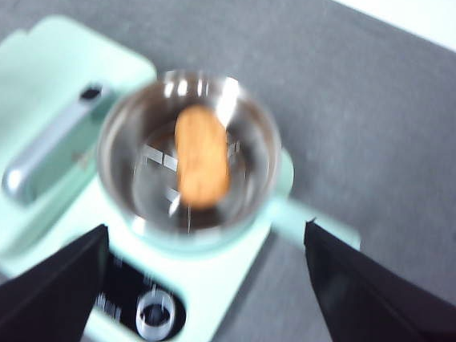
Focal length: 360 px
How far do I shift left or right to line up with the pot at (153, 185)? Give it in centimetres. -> 5.0 centimetres to the left
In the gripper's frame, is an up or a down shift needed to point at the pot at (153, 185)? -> down
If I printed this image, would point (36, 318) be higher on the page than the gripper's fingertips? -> no
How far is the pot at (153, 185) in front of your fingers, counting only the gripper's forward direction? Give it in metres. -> approximately 0.202 metres
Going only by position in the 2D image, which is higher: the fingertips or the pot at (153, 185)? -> the pot at (153, 185)
